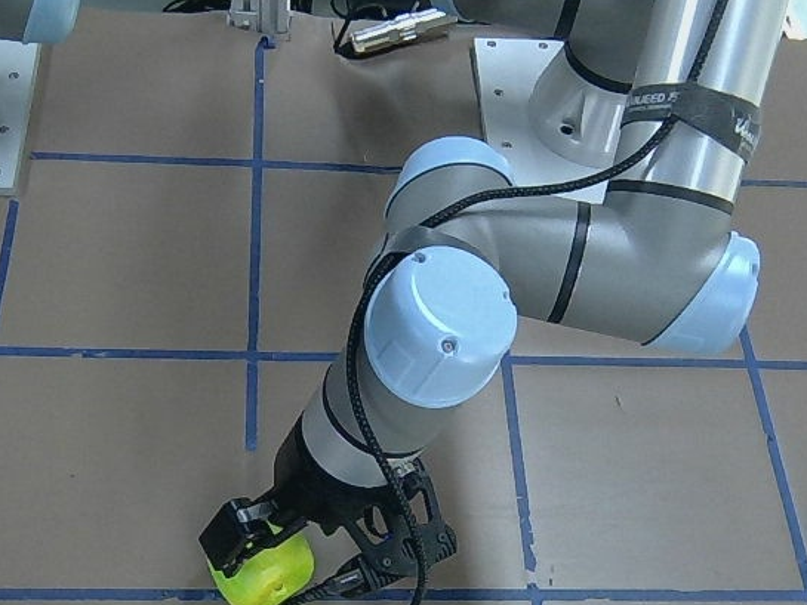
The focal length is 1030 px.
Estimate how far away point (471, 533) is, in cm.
89.2
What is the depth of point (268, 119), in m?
1.12
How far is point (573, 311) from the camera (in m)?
0.62
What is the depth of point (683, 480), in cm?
92.7
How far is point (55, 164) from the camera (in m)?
1.08
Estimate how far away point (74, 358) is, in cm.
95.7
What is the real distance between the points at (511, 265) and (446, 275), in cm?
8.0
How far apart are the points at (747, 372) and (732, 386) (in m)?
0.02
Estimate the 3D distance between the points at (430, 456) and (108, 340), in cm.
32.1
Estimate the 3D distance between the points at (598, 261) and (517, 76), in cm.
63.6
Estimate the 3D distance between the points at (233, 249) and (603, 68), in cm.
40.4
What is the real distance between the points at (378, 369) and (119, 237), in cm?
56.6
